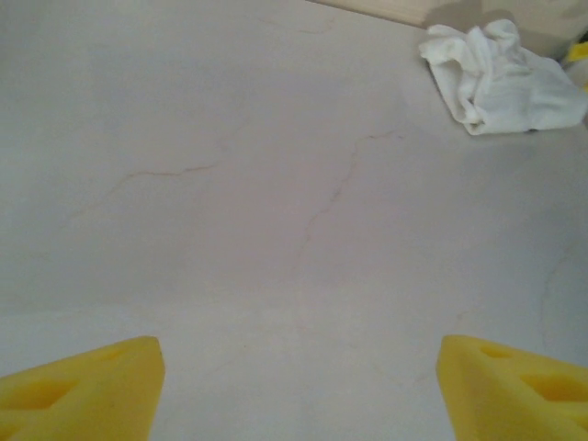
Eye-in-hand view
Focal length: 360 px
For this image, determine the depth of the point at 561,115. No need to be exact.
roughly 21 inches
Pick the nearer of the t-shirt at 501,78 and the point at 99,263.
the point at 99,263
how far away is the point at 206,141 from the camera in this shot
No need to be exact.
roughly 13 inches
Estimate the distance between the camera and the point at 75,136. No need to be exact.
roughly 11 inches
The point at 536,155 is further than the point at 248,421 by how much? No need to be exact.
roughly 11 inches
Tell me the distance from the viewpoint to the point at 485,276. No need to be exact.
roughly 15 inches
